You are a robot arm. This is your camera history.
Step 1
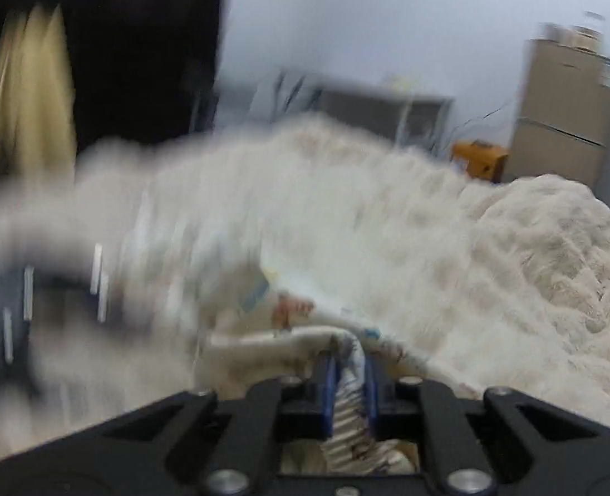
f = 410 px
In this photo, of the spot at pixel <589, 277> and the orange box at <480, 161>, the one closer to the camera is the spot at pixel <589, 277>.
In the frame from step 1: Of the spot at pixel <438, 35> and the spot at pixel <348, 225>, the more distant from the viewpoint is the spot at pixel <438, 35>.
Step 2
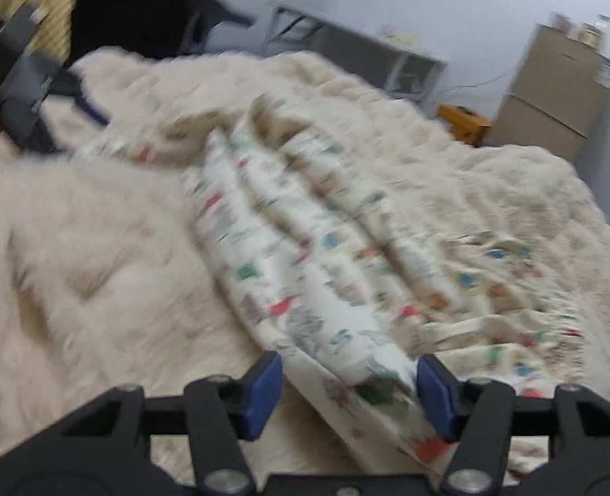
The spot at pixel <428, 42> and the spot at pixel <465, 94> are 0.38 m apart.
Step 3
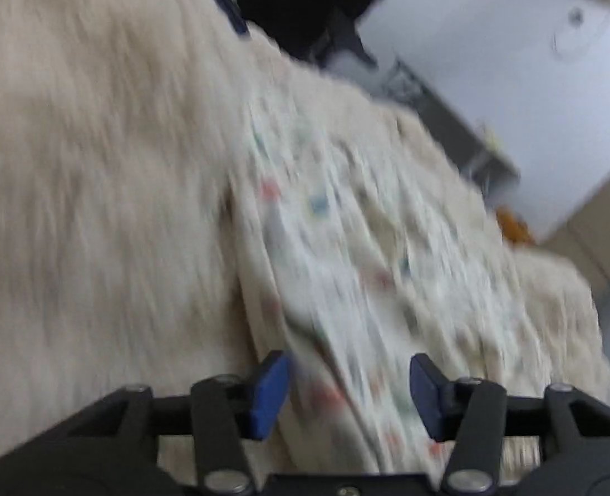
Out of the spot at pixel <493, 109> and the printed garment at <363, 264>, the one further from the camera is the spot at pixel <493, 109>.
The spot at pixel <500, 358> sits 0.30 m from the camera.
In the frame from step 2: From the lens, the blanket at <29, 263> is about 0.17 m away.
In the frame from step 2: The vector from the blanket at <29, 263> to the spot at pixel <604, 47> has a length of 2.18 m.
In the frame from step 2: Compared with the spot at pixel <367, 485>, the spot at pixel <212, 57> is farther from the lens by 1.16 m.
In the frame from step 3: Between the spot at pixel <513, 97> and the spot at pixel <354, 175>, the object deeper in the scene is the spot at pixel <513, 97>.
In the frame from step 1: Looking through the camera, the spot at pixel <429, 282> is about 0.46 m away.
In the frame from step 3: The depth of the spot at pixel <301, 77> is 1.13 m.
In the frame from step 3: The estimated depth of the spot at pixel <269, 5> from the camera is 2.06 m.
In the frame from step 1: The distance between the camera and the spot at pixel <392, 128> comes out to 2.09 m.
